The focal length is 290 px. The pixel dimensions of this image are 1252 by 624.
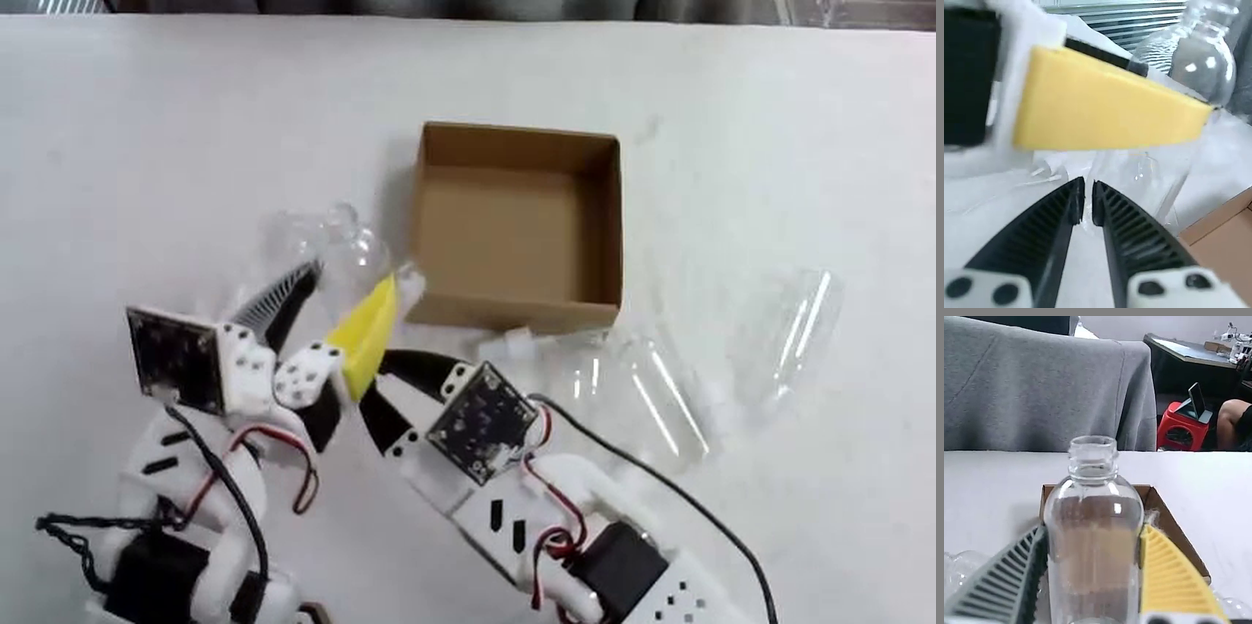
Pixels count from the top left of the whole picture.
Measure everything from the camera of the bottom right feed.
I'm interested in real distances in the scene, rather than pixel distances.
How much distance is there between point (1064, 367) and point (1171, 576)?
42.3 cm

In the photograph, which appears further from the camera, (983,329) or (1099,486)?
(983,329)

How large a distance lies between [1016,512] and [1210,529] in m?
0.26

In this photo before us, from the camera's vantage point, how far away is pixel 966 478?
372mm

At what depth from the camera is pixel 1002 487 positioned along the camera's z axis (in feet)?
1.26

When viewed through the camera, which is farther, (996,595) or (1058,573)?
(1058,573)

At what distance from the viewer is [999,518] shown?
0.34 meters

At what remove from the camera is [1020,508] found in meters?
0.37

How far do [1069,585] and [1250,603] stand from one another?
0.969ft

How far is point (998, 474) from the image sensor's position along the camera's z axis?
401 millimetres

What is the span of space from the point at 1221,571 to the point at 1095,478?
30.2 centimetres

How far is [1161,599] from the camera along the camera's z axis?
8.3 centimetres

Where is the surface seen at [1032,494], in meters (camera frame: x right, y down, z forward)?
(-0.090, 0.033, 0.394)

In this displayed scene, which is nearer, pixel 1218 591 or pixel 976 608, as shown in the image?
pixel 976 608

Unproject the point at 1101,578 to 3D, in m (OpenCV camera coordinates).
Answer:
(0.001, 0.043, 0.116)

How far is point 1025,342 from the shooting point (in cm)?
41.6

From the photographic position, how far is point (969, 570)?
0.27 meters

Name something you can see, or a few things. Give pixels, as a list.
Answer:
- upright clear bottle [1093,508]
